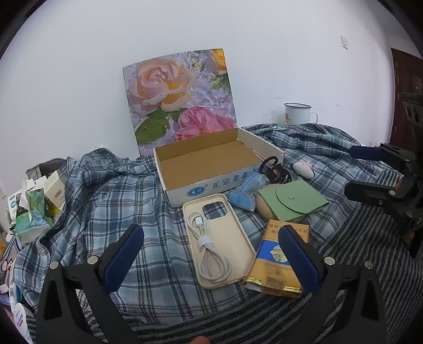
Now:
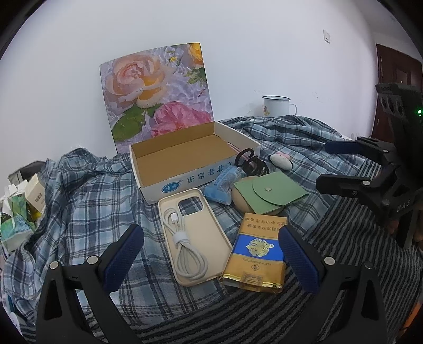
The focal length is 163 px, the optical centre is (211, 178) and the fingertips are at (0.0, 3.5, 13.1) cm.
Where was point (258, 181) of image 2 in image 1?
[281, 189]
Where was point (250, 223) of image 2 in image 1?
[274, 229]
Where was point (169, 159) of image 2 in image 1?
[193, 164]
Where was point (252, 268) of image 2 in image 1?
[274, 273]
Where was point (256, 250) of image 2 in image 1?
[279, 255]
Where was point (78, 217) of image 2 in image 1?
[99, 216]
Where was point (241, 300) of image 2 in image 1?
[261, 303]
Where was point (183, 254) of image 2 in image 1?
[207, 257]
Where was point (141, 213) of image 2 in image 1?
[165, 216]
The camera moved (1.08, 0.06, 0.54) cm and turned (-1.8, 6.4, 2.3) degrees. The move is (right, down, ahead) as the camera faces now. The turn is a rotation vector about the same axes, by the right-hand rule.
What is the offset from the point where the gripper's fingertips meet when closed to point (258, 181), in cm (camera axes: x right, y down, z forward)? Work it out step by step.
Match in image 1: (281, 189)
Lens distortion: small
With the camera's turn undone = (281, 189) rotated by (1.8, -6.4, -2.3) degrees = (261, 181)
Shift in x = 261 - 258 = 3 px, too small to triangulate
Depth ≈ 23.3 cm
Right of the camera ≈ 6.9 cm
Down from the camera ≈ 0.4 cm
From the fingertips = (right, down, depth) - fingertips = (6.9, 0.4, 23.3) - (0.0, 3.5, 13.1) = (6.9, -3.1, 10.2) cm
If I closed now, would that point be between the fingertips? no
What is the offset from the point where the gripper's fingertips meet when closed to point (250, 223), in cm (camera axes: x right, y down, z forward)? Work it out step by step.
Match in image 1: (274, 229)
Lens distortion: small
With the camera's turn undone = (274, 229) rotated by (1.8, -6.4, -2.3) degrees = (255, 220)
Shift in x = 255 - 250 = 5 px, too small to triangulate
Depth ≈ 16.9 cm
Right of the camera ≈ 4.3 cm
Down from the camera ≈ 4.8 cm
From the fingertips = (right, down, depth) - fingertips = (4.3, 4.8, 16.9) - (0.0, 3.5, 13.1) = (4.3, 1.3, 3.8) cm
If I closed now, would that point be between the fingertips? no
